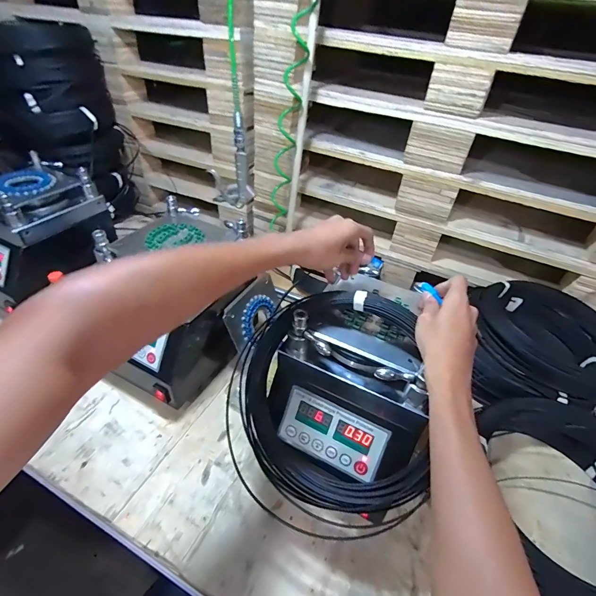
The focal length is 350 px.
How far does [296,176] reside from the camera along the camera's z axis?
96.5cm

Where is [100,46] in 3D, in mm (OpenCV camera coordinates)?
(-637, -811, 1122)

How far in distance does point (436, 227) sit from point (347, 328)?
565 millimetres

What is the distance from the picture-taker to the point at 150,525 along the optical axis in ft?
1.755

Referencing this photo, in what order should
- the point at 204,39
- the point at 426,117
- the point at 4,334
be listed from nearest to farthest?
1. the point at 4,334
2. the point at 426,117
3. the point at 204,39

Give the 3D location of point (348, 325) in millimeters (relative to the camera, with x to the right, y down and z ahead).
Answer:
(72, 39, 500)

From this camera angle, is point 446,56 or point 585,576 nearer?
point 585,576

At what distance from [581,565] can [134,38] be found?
1722 millimetres

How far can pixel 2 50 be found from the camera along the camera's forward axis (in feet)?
3.140

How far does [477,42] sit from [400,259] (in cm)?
51.2

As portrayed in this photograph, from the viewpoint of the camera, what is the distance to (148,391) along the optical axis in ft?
2.316

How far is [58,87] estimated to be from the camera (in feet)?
3.311

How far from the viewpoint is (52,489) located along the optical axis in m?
0.522

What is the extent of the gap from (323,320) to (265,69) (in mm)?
792

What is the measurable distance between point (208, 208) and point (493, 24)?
978 mm

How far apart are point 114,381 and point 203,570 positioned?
0.397 m

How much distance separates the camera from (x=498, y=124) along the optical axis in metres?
0.761

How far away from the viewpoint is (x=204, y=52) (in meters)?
0.998

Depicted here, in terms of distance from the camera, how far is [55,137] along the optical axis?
1.060 metres

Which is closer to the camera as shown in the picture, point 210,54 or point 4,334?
point 4,334

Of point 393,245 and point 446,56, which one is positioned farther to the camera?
point 393,245

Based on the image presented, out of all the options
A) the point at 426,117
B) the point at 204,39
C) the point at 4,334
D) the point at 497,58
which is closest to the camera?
the point at 4,334

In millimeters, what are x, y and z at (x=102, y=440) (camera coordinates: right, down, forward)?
(-356, 260, 634)
